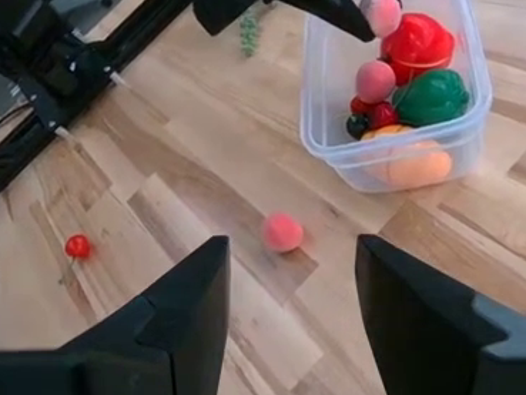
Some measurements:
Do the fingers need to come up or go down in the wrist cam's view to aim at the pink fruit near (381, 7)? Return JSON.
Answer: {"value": "up"}
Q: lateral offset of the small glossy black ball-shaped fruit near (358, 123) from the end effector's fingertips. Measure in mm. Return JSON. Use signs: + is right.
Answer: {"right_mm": 73}
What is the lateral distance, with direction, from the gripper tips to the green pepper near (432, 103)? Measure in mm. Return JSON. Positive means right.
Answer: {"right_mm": 117}
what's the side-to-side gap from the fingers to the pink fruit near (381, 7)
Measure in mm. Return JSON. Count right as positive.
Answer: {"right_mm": 78}
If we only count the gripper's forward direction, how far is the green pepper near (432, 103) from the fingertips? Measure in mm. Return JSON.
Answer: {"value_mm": 240}
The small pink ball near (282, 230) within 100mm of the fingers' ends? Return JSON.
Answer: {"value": false}
